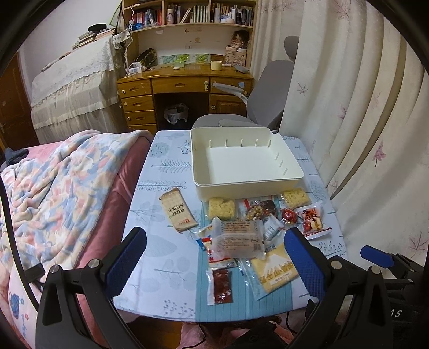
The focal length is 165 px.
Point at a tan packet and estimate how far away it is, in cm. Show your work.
Position in the image: (178, 210)
Edges: (167, 216), (187, 206)
Span in the image = sqrt((187 - 167)**2 + (216 - 206)**2) = 22 px
Real span ~ 5.9 cm
Distance = focal length * real span / span in the image = 165 * 5.9 / 22 = 44.3 cm
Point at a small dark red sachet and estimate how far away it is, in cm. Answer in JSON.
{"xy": [221, 286], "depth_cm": 30.4}
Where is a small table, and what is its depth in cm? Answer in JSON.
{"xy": [164, 252], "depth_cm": 35.5}
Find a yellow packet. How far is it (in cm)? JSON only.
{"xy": [276, 272], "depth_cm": 31.1}
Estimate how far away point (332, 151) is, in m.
0.439
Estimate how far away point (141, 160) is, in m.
0.801
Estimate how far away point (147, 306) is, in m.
0.267
